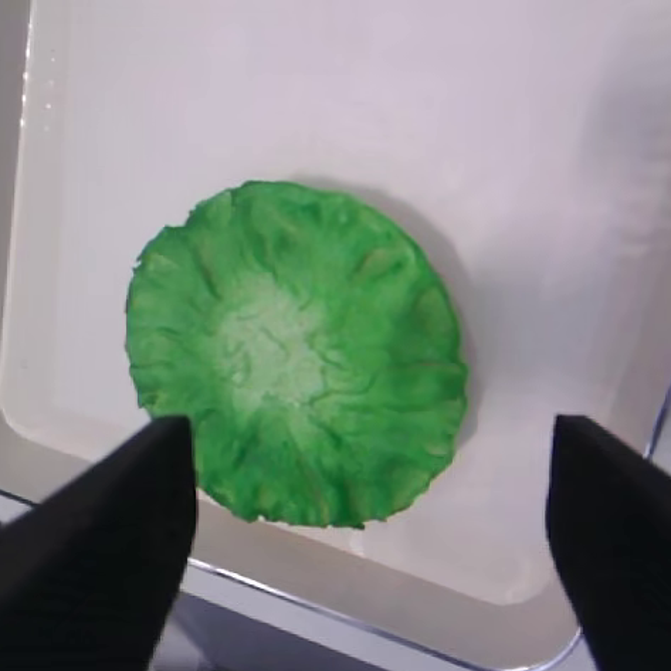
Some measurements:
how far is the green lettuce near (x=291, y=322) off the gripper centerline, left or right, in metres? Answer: Measured left/right from the fingertips, the green lettuce near (x=291, y=322) sits 0.025 metres to the left.
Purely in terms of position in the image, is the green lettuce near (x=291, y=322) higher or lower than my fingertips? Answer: The green lettuce near (x=291, y=322) is higher in the image.
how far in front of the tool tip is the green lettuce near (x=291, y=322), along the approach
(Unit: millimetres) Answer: Looking down the gripper's axis, the fingertips are behind the green lettuce near (x=291, y=322) by 104 millimetres.
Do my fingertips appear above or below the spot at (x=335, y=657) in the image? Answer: In the image, the fingertips are above the spot at (x=335, y=657).
